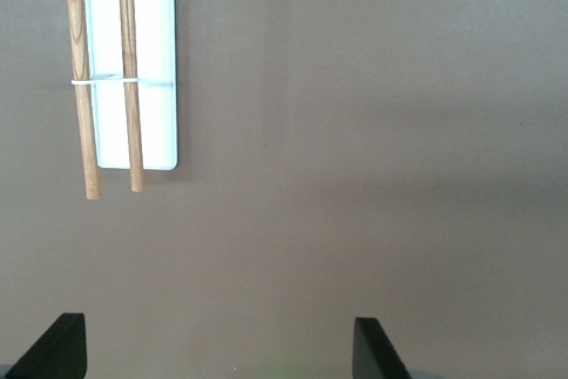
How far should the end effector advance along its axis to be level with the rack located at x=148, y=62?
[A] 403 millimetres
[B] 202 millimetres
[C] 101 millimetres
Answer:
A
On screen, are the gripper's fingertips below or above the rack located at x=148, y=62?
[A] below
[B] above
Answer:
A
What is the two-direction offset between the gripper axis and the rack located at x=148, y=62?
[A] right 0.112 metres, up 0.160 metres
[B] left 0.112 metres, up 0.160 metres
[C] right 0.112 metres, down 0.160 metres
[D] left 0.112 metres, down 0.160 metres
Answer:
B
